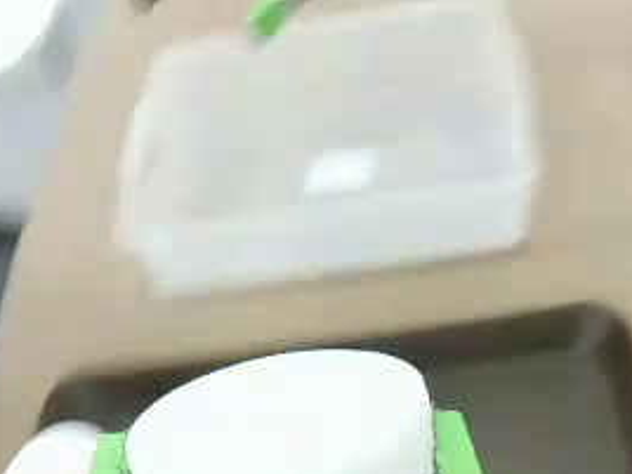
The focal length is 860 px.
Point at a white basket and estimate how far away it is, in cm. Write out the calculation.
Pixel: (359, 142)
Edges: (120, 175), (531, 116)
Apparent span = sqrt((531 - 120)^2 + (175 - 116)^2) = 415 px
True span: about 30.0 cm
Distance = focal length * true span / apparent span = 860 * 30.0 / 415 = 62.2 cm
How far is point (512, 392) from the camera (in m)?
0.50
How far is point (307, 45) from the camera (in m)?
0.70
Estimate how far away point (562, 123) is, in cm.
64.7
